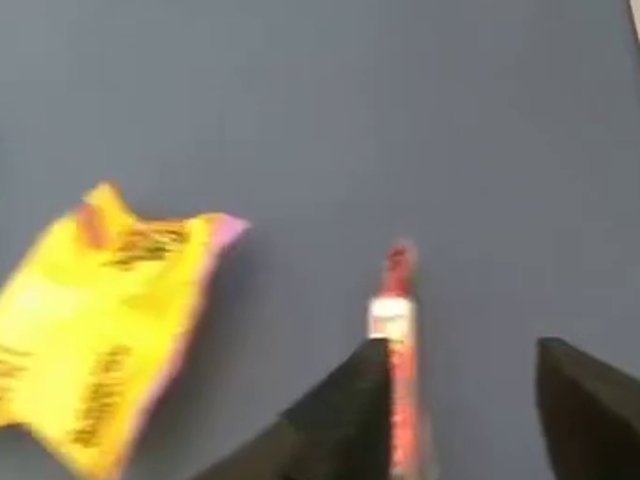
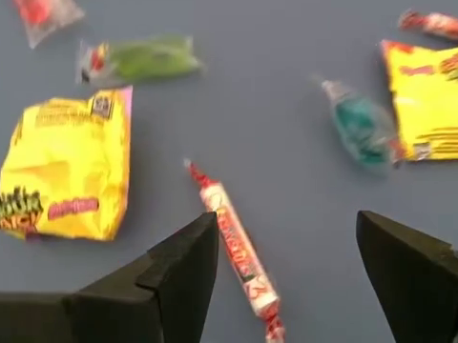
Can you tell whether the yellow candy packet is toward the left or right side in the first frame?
left
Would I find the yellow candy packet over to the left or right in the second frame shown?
left
